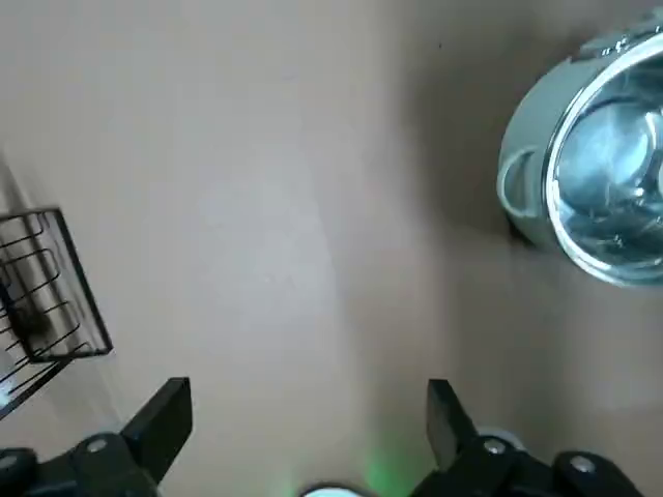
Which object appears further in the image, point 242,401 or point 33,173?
point 242,401

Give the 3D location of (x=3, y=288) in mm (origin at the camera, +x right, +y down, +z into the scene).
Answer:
(-486, 50, 588)

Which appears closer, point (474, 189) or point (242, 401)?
point (474, 189)

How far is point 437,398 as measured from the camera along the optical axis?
123 millimetres

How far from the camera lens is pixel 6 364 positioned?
20.80 inches

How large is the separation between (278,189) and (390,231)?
0.516 feet

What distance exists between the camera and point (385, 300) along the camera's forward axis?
56.7cm

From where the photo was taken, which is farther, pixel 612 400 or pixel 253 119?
pixel 612 400

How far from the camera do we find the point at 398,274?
1.820ft

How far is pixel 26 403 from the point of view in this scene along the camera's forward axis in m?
0.656

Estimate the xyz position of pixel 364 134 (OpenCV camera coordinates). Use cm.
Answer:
(3.8, -14.9, 49.9)

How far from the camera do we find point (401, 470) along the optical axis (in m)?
0.660

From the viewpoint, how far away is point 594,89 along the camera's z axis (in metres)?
0.349

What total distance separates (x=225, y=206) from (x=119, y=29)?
9.50 inches

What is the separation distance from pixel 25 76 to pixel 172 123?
18.9 cm

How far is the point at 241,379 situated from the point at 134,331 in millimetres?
178

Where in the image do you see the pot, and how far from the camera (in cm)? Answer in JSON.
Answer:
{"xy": [592, 196], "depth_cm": 47.9}

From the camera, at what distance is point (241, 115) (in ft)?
1.637
